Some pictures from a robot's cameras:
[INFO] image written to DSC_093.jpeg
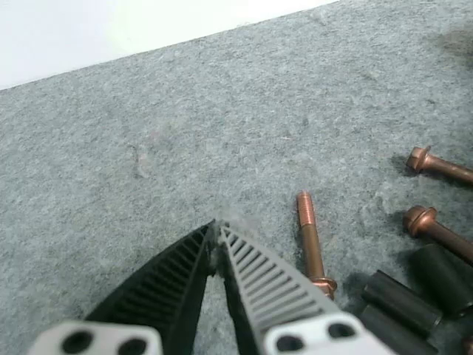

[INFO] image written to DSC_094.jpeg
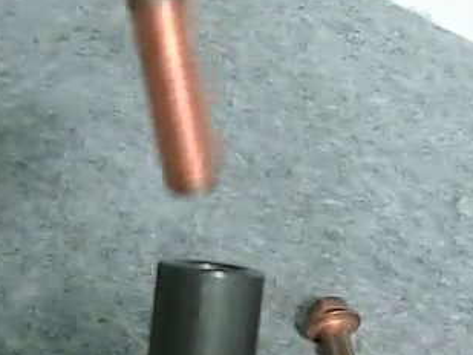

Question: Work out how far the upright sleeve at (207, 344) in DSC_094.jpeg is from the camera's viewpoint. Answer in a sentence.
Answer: Along the camera's viewing axis, the upright sleeve at (207, 344) in DSC_094.jpeg is 11.9 centimeters out.

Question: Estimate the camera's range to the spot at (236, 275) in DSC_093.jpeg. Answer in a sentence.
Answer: The spot at (236, 275) in DSC_093.jpeg appears at a camera distance of 9.9 centimeters.

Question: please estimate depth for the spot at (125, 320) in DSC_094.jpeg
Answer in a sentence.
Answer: Looking through the camera, the spot at (125, 320) in DSC_094.jpeg is about 23.6 centimeters away.

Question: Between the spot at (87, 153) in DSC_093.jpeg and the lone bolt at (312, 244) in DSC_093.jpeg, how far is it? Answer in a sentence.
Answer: Taking depth into account, the lone bolt at (312, 244) in DSC_093.jpeg and the spot at (87, 153) in DSC_093.jpeg are 22.5 centimeters apart.

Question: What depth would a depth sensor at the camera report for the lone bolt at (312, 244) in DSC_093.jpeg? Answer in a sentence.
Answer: The distance between the lens and the lone bolt at (312, 244) in DSC_093.jpeg is 19.7 centimeters.

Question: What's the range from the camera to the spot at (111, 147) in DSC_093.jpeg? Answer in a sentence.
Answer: The depth of the spot at (111, 147) in DSC_093.jpeg is 31.0 centimeters.

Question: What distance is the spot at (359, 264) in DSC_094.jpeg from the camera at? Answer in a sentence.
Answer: From where the picture was taken, the spot at (359, 264) in DSC_094.jpeg is about 28.1 centimeters away.

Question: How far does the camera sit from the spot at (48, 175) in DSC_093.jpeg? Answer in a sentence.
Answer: The estimated depth of the spot at (48, 175) in DSC_093.jpeg from the camera is 30.3 centimeters.

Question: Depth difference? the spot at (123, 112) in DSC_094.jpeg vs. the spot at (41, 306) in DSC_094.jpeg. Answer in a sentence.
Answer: Measured from the camera, the spot at (123, 112) in DSC_094.jpeg sits behind the spot at (41, 306) in DSC_094.jpeg by 9.2 centimeters.

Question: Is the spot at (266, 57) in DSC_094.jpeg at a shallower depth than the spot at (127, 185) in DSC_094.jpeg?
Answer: no

